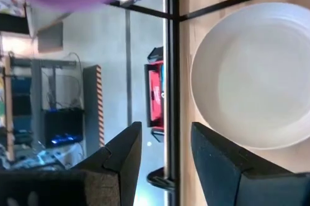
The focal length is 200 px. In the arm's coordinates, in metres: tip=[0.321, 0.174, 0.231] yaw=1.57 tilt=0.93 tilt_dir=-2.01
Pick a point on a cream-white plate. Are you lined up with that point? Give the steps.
Cream-white plate: at (264, 73)
Going straight down, the gripper lands at: (298, 110)
Error right in the image ≈ -0.041 m
Error up in the image ≈ 0.051 m
Image right, in the arm's axes = (cos(yaw), sin(yaw)) = (cos(1.57), sin(1.57)) = (0.001, 1.000)
Image up, in the arm's axes = (-sin(yaw), cos(yaw)) = (-1.000, 0.001)
Move = error right × image right + error up × image up = -0.041 × (0.001, 1.000) + 0.051 × (-1.000, 0.001) = (-0.051, -0.041) m
Target = tip + move = (0.321, 0.174) + (-0.051, -0.041) = (0.270, 0.133) m
Distance to move = √((-0.051)² + (-0.041)²) = 0.065 m
Lined up (within 0.02 m)? 0.065 ≥ 0.02, so no
